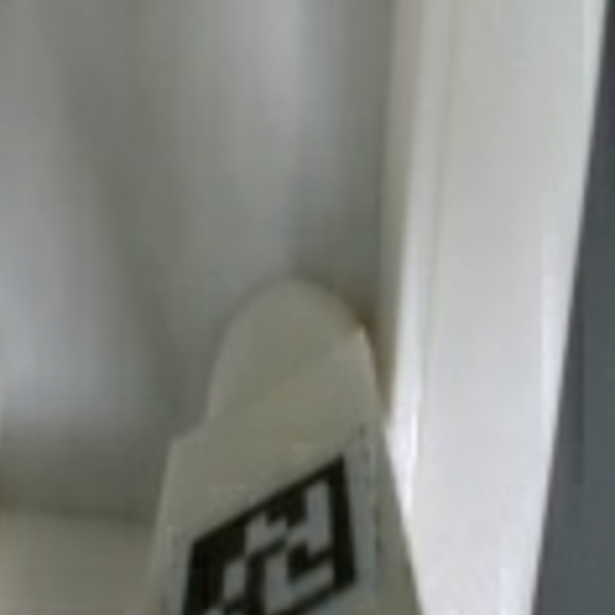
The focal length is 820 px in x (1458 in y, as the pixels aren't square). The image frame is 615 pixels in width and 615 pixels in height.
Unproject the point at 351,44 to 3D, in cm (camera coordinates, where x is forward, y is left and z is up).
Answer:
(14.4, -0.8, 2.6)

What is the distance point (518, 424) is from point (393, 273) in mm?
23

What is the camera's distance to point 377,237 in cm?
14.9

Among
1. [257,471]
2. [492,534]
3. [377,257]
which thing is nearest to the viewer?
[257,471]

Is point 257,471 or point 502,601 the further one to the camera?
point 502,601

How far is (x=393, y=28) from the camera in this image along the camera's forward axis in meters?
0.143

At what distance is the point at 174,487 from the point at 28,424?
0.048 m

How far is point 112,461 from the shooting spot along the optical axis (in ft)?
0.504

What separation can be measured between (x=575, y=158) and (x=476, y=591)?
4.1 centimetres

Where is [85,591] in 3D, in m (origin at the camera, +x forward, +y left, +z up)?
(0.140, 0.038, -0.027)

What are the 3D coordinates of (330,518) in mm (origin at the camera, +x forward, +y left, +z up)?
(94, -3, -14)

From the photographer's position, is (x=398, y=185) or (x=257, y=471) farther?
(x=398, y=185)

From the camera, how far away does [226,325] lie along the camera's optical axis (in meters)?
0.151

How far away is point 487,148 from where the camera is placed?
0.120 m

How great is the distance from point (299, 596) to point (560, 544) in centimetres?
9.2

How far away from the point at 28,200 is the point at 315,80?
0.052 m

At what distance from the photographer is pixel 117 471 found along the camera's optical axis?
0.505ft

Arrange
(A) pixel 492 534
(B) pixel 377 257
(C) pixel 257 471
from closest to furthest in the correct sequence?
(C) pixel 257 471
(A) pixel 492 534
(B) pixel 377 257

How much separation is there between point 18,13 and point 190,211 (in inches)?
1.33

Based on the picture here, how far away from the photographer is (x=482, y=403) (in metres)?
0.126

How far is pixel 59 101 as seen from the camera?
0.143 meters

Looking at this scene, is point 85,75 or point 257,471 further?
point 85,75

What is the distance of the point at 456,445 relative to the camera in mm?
127
